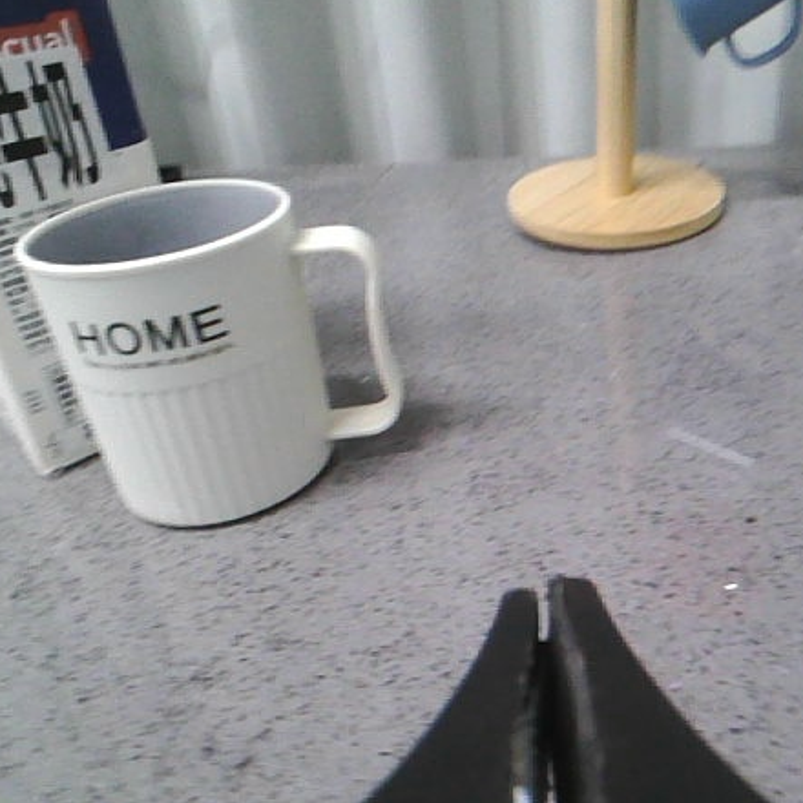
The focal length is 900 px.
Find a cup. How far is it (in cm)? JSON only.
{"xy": [166, 285], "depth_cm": 26.2}
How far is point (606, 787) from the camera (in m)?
0.070
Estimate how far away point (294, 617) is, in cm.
26.5
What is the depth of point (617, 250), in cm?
49.3
